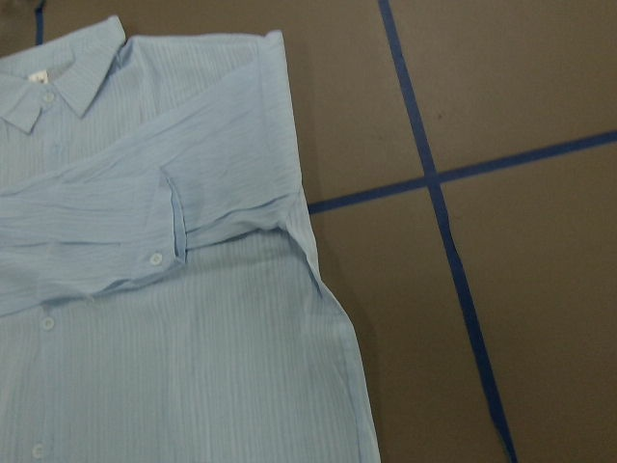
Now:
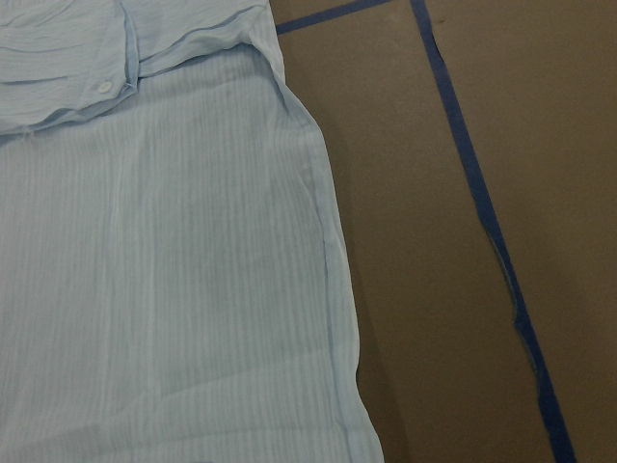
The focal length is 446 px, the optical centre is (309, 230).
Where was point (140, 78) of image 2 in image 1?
[187, 250]
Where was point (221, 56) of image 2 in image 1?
[259, 234]
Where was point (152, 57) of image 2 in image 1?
[197, 230]
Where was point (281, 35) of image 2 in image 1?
[313, 215]
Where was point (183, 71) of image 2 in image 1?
[226, 246]
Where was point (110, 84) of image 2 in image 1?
[161, 256]
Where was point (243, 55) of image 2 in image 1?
[280, 236]
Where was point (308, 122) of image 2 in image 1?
[340, 313]
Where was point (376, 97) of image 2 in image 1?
[399, 288]
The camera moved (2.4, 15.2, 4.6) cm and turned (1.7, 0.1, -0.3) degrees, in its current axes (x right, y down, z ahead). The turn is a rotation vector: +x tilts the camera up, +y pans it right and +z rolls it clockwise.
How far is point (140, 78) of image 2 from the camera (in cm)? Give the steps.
In image 1: (187, 250)
Lens distortion: small
Without the rotation = (187, 250) rotated by (-1.7, -0.1, 0.3) degrees = (186, 263)
Parallax in y = 263 - 78 = 185 px
Pixels from centre = 263 - 230 = 33 px
Depth = (focal length · move down - pixels from centre · move ahead) / parallax = (446 · 15.2 - 33 · 4.6) / 185 = (6779.2 - 151.8) / 185 = 6627.4 / 185 = 35.8 cm
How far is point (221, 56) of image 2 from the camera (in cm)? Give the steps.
In image 1: (259, 234)
Lens distortion: small
Without the rotation = (259, 234) rotated by (-1.7, -0.1, 0.3) degrees = (258, 247)
Parallax in y = 247 - 56 = 191 px
Pixels from centre = 247 - 230 = 17 px
Depth = (focal length · move down - pixels from centre · move ahead) / parallax = (446 · 15.2 - 17 · 4.6) / 191 = (6779.2 - 78.2) / 191 = 6701 / 191 = 35.1 cm
